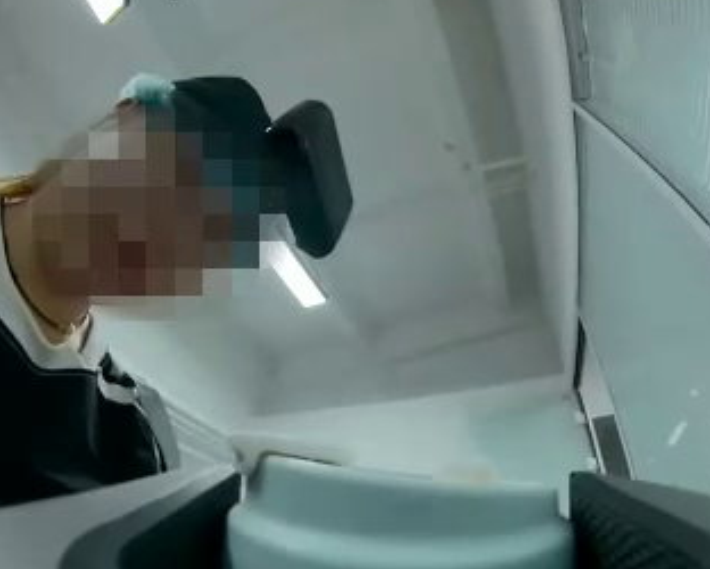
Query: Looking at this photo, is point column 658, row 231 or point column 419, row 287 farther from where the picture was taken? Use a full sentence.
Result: Of the pair point column 658, row 231 and point column 419, row 287, the one farther out is point column 419, row 287.
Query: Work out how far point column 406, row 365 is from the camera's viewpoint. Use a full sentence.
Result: Point column 406, row 365 appears at a camera distance of 3.13 metres.
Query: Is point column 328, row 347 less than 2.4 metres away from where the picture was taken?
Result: no
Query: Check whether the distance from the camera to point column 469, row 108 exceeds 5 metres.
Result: no
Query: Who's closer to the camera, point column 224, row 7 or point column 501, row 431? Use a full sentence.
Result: Looking at point column 224, row 7 and point column 501, row 431, the camera sits closer to point column 224, row 7.
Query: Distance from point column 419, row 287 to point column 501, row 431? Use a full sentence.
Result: A string stretched from point column 501, row 431 to point column 419, row 287 would measure 1.48 metres.
